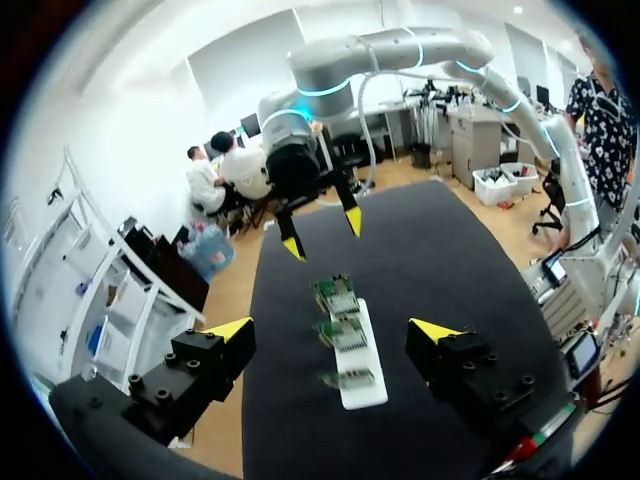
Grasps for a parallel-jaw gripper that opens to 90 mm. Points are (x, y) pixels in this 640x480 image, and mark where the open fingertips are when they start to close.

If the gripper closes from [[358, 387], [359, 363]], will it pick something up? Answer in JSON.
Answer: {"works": true}

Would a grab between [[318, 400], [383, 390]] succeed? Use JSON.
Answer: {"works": false, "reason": "misses"}

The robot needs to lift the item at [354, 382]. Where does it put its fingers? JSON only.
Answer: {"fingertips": [[348, 364], [348, 391]]}

